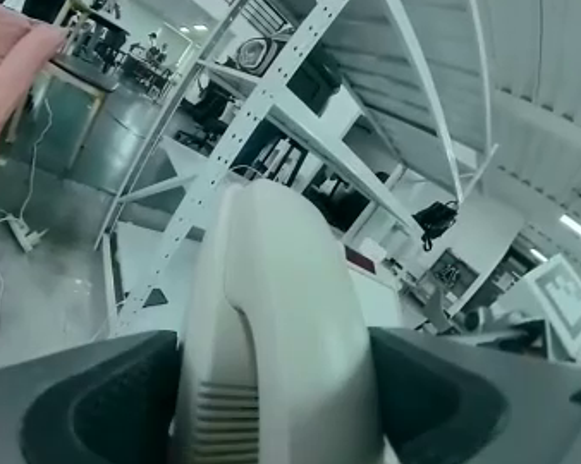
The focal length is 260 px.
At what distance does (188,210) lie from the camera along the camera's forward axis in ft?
1.935

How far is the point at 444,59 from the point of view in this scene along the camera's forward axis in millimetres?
1116

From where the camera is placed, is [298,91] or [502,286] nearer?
[298,91]

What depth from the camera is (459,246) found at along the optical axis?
14.977 feet

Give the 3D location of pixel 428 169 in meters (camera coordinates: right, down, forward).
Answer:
(1.030, -0.443, 1.764)

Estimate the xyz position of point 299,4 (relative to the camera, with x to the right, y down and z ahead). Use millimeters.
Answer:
(53, -884, 782)

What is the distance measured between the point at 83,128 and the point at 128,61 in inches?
194.65

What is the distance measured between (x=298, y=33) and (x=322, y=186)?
2.656 meters

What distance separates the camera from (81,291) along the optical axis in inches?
34.42

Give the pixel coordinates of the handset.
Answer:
(269, 377)

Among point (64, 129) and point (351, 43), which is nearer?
point (351, 43)

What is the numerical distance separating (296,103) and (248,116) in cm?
12.7

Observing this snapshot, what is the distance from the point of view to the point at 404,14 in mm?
552

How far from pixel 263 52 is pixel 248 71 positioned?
81mm

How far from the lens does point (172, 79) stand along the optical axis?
4560 millimetres

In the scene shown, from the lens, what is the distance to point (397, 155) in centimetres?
202.9

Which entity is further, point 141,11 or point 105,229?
point 141,11

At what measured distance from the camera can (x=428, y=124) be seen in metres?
1.129
